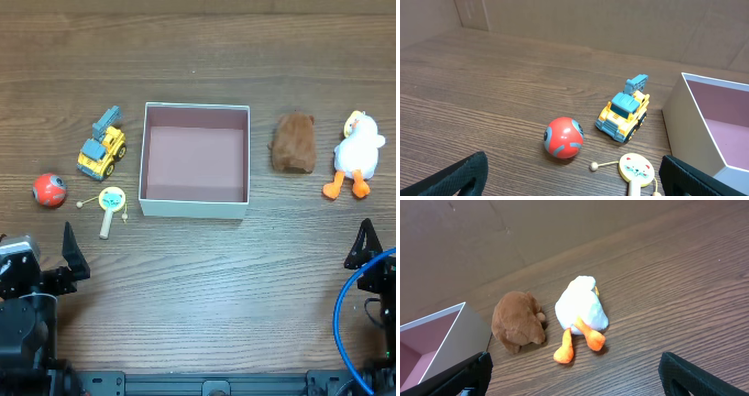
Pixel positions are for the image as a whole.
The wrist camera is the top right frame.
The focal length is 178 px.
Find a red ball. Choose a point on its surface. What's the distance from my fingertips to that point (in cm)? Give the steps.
Where the fingertips would meet: at (573, 160), depth ≈ 9.5 cm
Red ball: at (562, 138), depth ≈ 23.5 cm
Forward = object depth - fingertip depth = 23.5 - 9.5 = 14.0 cm
Right of the fingertips ≈ -1.5 cm
Down from the fingertips ≈ 1.9 cm
Distance = sqrt(forward^2 + right^2 + down^2) = sqrt(14.0^2 + (-1.5)^2 + 1.9^2) = 14.2 cm
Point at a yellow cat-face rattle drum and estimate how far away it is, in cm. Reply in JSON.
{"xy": [636, 169], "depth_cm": 25.5}
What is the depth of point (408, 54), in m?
0.47
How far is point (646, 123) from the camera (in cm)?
34.3
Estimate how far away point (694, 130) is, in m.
0.24
